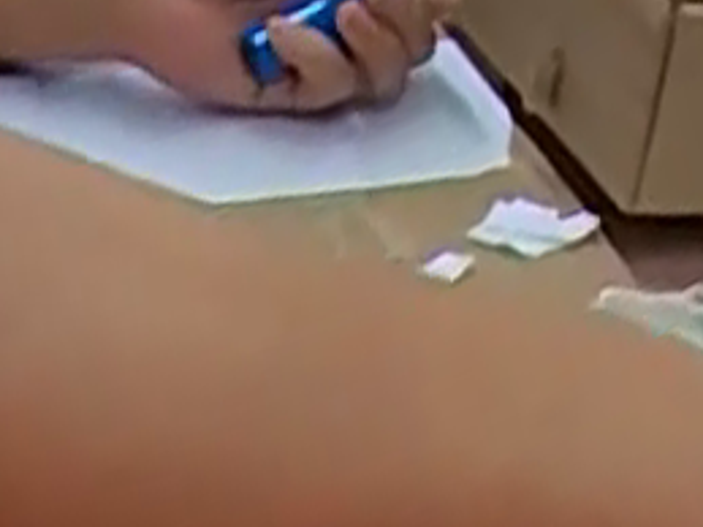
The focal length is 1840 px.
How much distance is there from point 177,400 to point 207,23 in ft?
1.574

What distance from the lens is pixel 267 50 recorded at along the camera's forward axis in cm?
76.6

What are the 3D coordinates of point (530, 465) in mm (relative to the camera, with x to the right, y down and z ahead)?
(32, 36, 322)

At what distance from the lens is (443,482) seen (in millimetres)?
321

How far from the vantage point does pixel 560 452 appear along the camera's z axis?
32.3 cm

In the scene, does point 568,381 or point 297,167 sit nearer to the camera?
point 568,381

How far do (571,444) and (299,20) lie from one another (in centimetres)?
47.0

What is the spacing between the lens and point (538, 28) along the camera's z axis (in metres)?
0.714

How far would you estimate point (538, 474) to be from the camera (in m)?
0.323

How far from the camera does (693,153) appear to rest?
0.655 meters

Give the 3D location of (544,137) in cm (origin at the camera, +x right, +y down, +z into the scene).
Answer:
(7.8, -5.1, 73.7)

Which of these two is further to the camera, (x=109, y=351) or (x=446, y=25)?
(x=446, y=25)

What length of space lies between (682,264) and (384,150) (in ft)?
0.539

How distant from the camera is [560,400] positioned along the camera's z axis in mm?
322

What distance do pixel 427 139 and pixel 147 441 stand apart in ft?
1.626

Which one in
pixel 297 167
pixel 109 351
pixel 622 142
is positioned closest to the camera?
pixel 109 351

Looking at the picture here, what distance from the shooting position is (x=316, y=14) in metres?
0.770

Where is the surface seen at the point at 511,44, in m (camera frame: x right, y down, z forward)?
(0.065, -0.089, 0.746)

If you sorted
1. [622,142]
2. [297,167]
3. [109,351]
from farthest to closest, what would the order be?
[297,167]
[622,142]
[109,351]

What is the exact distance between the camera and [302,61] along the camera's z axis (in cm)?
75.8

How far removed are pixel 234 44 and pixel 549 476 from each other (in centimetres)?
48.0

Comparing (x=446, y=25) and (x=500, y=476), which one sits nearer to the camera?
(x=500, y=476)

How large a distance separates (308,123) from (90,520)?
1.532 ft
